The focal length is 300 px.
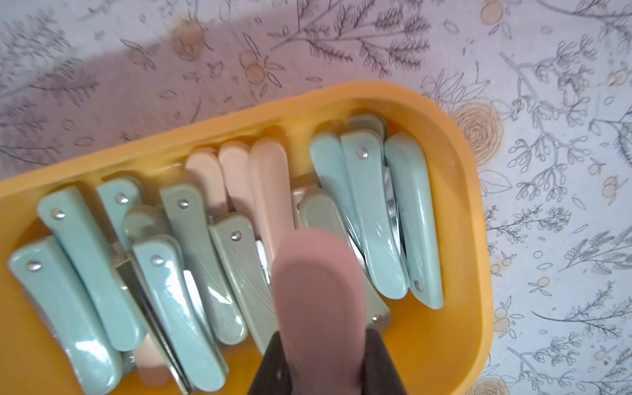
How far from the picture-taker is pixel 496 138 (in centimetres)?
18.3

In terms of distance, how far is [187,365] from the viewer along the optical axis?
0.183 meters

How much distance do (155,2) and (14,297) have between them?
0.547ft

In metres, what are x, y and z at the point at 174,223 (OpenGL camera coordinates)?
(-0.077, -0.013, -0.168)

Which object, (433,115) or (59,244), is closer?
(433,115)

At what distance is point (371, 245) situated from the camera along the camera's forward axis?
17.6cm

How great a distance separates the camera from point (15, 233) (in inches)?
6.46

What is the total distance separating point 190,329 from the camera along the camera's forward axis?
0.177 m

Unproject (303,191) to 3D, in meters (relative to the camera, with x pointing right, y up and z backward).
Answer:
(-0.007, 0.004, -0.177)

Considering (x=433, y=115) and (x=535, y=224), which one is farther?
(x=535, y=224)

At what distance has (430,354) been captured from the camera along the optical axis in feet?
0.570

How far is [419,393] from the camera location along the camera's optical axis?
0.165m

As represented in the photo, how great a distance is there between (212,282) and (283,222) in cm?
5.3

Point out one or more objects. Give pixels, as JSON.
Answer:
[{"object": "pink knife", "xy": [319, 287]}]

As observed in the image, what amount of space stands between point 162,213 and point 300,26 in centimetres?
12.4

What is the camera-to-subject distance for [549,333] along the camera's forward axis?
22.7cm

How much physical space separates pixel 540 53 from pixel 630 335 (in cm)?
22.2

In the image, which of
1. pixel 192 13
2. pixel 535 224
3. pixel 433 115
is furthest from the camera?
pixel 535 224
